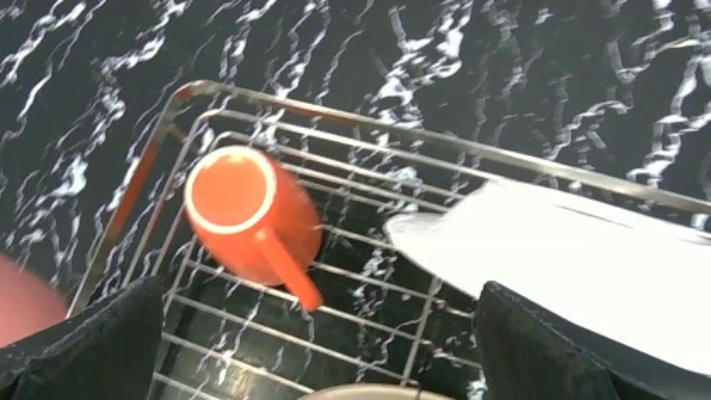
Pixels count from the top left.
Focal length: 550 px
Prompt: Suppose the image is mirrored so that its left and right trade places. Is the white plate at [581, 253] then on the left or right side?
Response: Left

Prompt: If a hook dragged the white plate at [581, 253] horizontally until it lined up with the picture's centre, would it move right or left?
Response: Left

